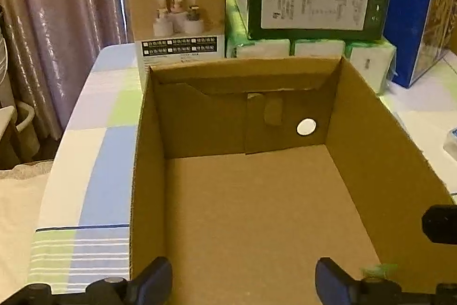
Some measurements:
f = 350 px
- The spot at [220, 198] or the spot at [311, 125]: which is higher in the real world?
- The spot at [311, 125]
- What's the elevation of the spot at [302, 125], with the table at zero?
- 0.036 metres
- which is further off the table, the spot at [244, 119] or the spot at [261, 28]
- The spot at [261, 28]
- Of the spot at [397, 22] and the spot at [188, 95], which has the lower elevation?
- The spot at [188, 95]
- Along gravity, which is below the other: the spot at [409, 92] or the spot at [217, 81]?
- The spot at [409, 92]
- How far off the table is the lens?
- 0.295 metres
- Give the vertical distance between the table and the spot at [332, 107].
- 0.061 metres
